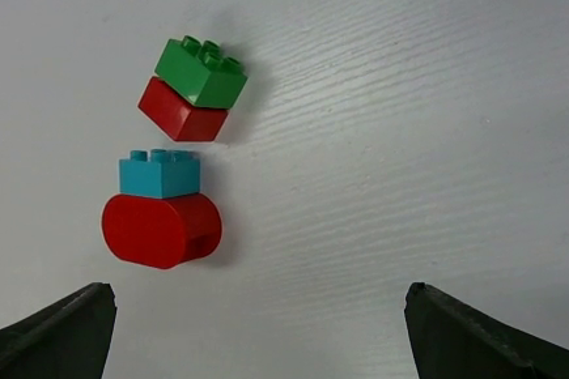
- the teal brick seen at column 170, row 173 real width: 1.0 in
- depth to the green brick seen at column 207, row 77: 9.5 in
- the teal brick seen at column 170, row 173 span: 1.7 in
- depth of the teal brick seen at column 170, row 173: 10.6 in
